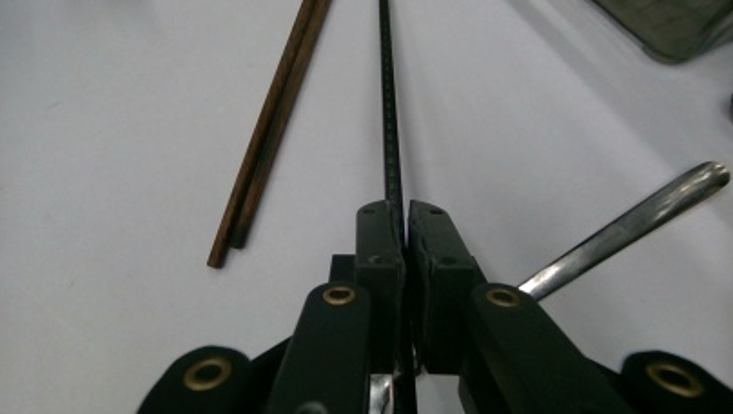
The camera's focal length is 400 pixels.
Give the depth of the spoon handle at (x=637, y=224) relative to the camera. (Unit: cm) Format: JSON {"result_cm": 12.9}
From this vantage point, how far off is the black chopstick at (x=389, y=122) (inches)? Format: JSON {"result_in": 5.8}
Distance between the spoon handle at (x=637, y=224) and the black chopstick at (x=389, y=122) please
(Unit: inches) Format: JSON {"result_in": 3.5}
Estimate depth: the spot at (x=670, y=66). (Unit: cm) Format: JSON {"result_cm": 15.5}
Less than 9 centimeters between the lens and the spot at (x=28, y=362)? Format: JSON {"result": false}
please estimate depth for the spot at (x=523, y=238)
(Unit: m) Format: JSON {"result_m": 0.130}
